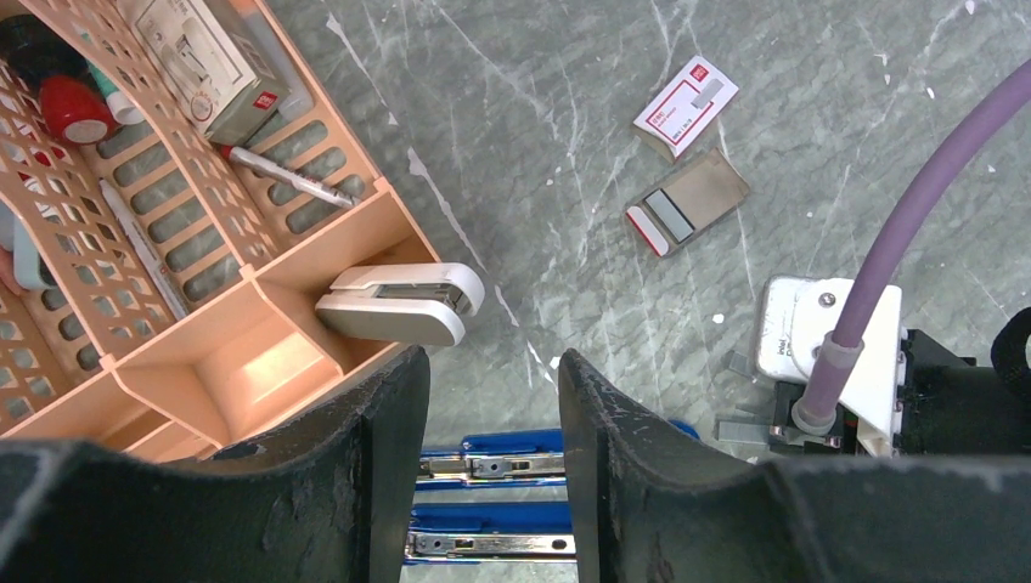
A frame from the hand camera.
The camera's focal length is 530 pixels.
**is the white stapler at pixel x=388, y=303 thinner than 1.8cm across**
nope

